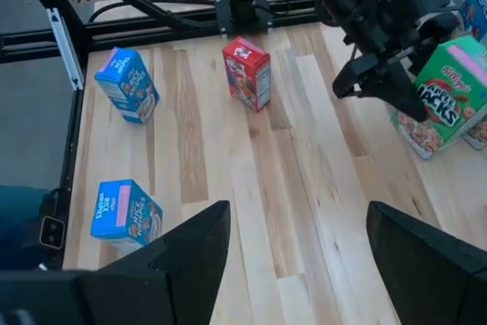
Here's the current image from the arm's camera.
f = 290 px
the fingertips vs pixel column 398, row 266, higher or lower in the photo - higher
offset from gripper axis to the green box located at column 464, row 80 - 17cm right, then 3cm up
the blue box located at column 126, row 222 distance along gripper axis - 22cm
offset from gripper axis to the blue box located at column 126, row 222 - 19cm left, then 14cm down
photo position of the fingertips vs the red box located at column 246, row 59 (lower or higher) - lower
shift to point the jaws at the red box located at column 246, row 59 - 6cm left, then 5cm up
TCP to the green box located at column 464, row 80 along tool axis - 19cm
